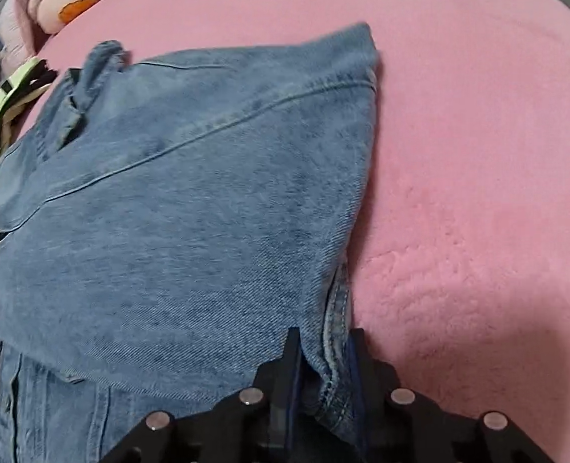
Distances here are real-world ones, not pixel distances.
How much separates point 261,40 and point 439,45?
0.134m

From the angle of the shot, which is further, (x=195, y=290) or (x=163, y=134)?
(x=163, y=134)

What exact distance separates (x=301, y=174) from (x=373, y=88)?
58mm

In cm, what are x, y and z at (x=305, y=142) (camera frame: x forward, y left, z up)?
(13.4, -0.8, 4.0)

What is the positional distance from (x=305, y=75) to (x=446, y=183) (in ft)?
0.312

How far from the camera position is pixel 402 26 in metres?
0.177

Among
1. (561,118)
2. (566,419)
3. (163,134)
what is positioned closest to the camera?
(566,419)

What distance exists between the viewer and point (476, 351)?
0.083 meters

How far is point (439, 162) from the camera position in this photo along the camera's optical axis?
0.117 metres

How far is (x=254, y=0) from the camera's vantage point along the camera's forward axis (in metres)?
0.265

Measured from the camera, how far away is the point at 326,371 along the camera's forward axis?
90 mm

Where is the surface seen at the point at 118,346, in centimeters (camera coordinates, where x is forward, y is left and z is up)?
(12.5, 8.2, -5.2)

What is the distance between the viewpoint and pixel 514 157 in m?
0.108

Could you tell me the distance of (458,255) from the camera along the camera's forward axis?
0.322 feet

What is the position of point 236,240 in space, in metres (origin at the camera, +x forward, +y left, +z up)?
(0.125, 0.020, -0.003)

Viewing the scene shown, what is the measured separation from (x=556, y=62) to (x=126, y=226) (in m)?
0.307

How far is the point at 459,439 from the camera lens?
52mm

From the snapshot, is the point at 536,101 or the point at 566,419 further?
the point at 536,101

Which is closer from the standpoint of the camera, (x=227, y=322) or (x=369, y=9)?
(x=227, y=322)

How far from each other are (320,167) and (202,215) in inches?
2.25

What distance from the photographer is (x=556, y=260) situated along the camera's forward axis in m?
0.085

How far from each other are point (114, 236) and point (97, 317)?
4.6cm

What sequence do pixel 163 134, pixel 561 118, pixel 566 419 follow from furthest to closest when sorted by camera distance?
pixel 163 134
pixel 561 118
pixel 566 419
